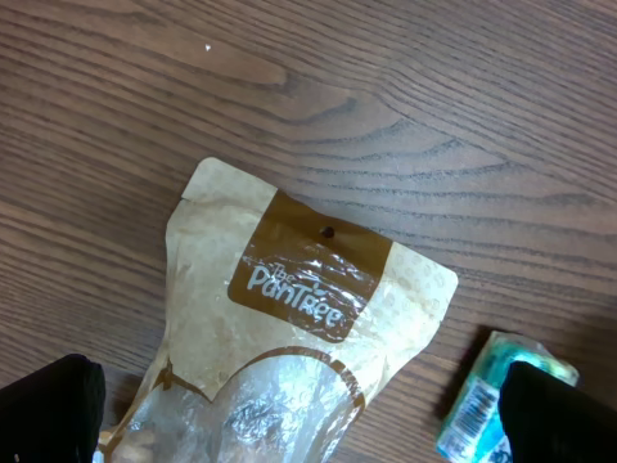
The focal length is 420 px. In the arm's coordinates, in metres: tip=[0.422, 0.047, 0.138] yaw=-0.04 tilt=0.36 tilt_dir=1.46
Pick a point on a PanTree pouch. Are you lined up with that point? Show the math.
PanTree pouch: at (306, 302)
Where the gripper would land: (290, 275)
Error right in the image ≈ 0.009 m
Error up in the image ≈ -0.015 m
Image right, in the arm's axes = (cos(yaw), sin(yaw)) = (cos(-0.04), sin(-0.04)) = (0.999, -0.040)
Image up, in the arm's axes = (-sin(yaw), cos(yaw)) = (0.040, 0.999)
Move = error right * image right + error up * image up = 0.009 * (0.999, -0.040) + (-0.015) * (0.040, 0.999) = (0.008, -0.015) m
Target = tip + move = (0.422, 0.047) + (0.008, -0.015) = (0.430, 0.032) m
Distance to move = sqrt(0.008^2 + (-0.015)^2) = 0.017 m
Lined up (within 0.02 m)? 0.017 < 0.02, so yes
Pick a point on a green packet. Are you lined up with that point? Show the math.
Green packet: at (472, 441)
Where the gripper would land: (290, 275)
Error right in the image ≈ 0.099 m
Error up in the image ≈ -0.089 m
Image right, in the arm's axes = (cos(yaw), sin(yaw)) = (cos(-0.04), sin(-0.04)) = (0.999, -0.040)
Image up, in the arm's axes = (-sin(yaw), cos(yaw)) = (0.040, 0.999)
Move = error right * image right + error up * image up = 0.099 * (0.999, -0.040) + (-0.089) * (0.040, 0.999) = (0.095, -0.093) m
Target = tip + move = (0.422, 0.047) + (0.095, -0.093) = (0.517, -0.046) m
Distance to move = sqrt(0.095^2 + (-0.093)^2) = 0.133 m
Lined up (within 0.02 m)? 0.133 >= 0.02, so no
